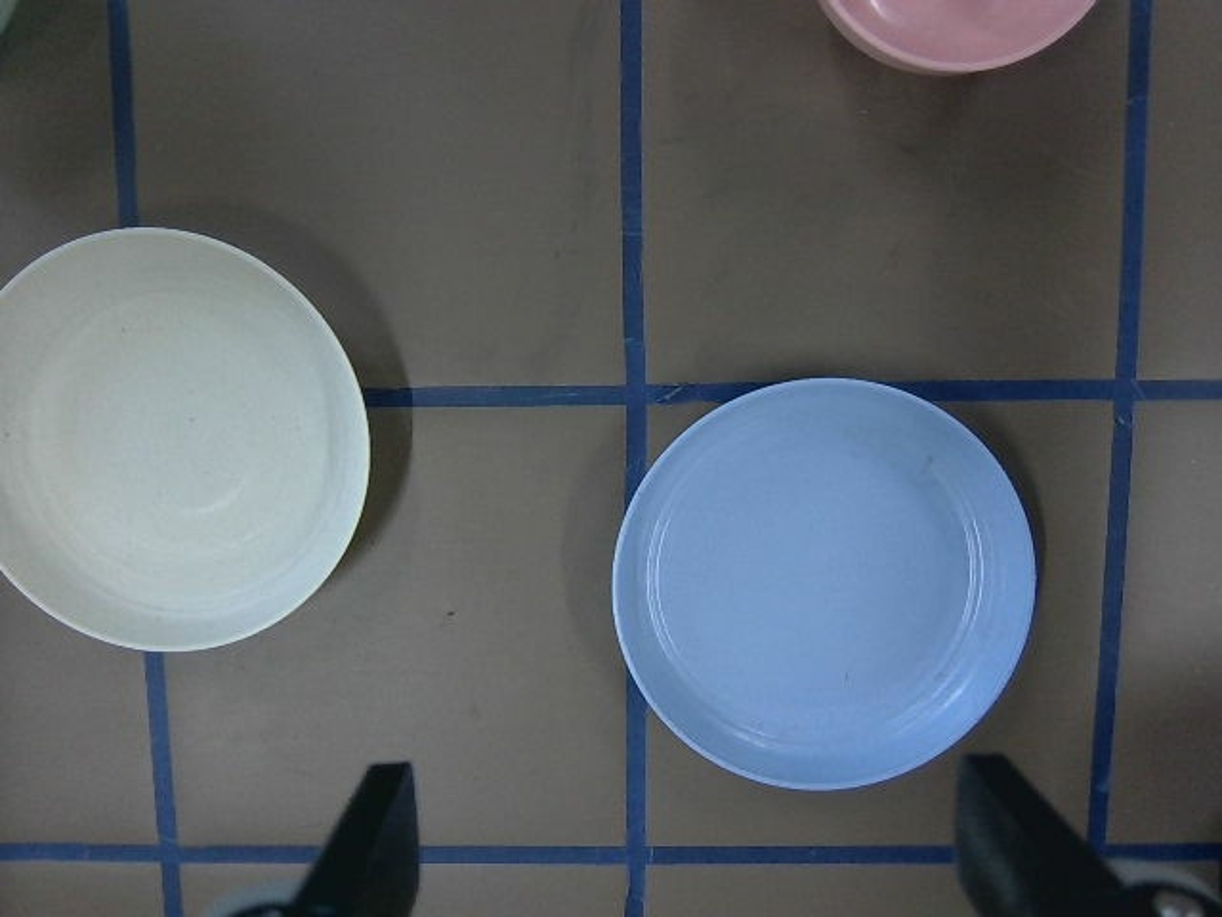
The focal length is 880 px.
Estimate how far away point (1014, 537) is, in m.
0.426
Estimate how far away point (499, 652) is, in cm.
45.4
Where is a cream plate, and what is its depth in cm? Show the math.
Location: (178, 436)
Opposite edges: (185, 232), (185, 652)
Size in the image = 652 − 232 = 420 px
Real size ≈ 20.2 cm
Distance from the camera = focal length × real size / size in the image = 880 × 20.2 / 420 = 42.3 cm
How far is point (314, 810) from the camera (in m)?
0.464
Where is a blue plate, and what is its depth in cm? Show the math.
Location: (825, 579)
Opposite edges: (613, 584), (1035, 584)
Size in the image = 1035 − 613 = 422 px
Real size ≈ 20.3 cm
Distance from the camera = focal length × real size / size in the image = 880 × 20.3 / 422 = 42.3 cm
